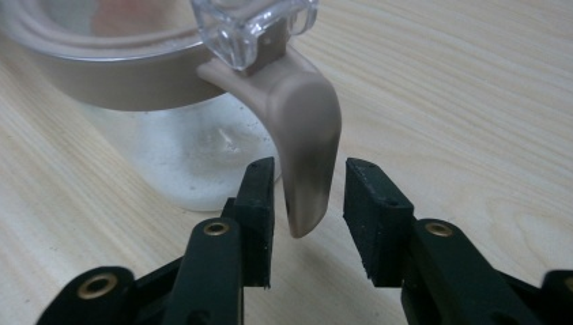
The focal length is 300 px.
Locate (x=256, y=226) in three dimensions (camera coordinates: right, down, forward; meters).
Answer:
(-0.007, 0.016, 0.072)

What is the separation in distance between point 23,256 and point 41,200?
0.089 ft

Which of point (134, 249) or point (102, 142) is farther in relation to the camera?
point (102, 142)

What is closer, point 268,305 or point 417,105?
point 268,305

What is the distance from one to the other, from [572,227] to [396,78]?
0.380ft

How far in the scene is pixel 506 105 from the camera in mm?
175

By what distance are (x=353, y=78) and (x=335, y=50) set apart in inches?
1.07

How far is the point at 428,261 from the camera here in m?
0.061

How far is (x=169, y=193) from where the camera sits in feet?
0.464

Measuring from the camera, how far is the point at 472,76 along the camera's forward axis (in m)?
0.186

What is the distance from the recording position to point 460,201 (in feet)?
0.472

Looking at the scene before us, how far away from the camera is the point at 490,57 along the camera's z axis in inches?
7.69

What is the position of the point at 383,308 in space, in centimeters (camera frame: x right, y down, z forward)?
(4.0, 6.0, 12.1)

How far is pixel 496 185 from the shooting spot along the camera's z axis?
0.487 ft

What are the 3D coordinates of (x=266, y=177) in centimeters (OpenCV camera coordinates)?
(-0.6, 0.4, 8.8)

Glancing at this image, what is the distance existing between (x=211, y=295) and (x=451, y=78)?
19.5 centimetres

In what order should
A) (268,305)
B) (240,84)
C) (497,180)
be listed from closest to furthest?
(240,84)
(268,305)
(497,180)

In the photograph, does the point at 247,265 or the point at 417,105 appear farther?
the point at 417,105

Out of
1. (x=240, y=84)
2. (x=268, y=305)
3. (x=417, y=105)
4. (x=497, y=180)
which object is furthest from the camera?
(x=417, y=105)

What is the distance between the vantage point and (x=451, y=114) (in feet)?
0.561

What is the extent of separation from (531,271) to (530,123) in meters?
0.087

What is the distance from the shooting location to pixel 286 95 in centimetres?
6.8

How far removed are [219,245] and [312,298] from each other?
7.5cm
